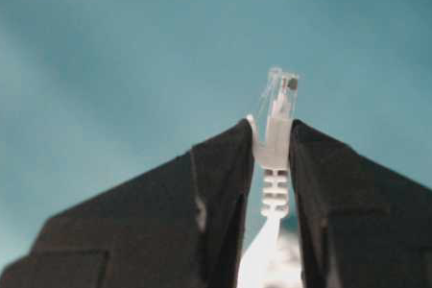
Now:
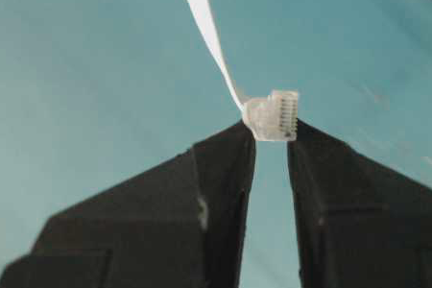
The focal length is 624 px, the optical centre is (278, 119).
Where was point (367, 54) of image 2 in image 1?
out of view
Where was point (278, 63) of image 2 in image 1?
out of view
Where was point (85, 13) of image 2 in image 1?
out of view
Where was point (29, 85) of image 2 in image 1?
out of view
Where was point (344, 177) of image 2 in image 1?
on the gripper
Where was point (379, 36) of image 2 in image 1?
out of view
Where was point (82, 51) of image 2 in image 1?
out of view
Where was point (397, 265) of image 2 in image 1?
on the gripper
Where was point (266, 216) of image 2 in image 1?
out of view
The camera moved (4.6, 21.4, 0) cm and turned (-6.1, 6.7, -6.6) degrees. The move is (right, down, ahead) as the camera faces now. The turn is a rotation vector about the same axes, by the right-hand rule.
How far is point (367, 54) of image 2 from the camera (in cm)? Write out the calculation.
Same point in image 1: out of view, so can't triangulate
Depth by eye ≈ 25.4 cm
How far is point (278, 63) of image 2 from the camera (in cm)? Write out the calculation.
Same point in image 1: out of view, so can't triangulate
Depth by eye ≈ 25.7 cm
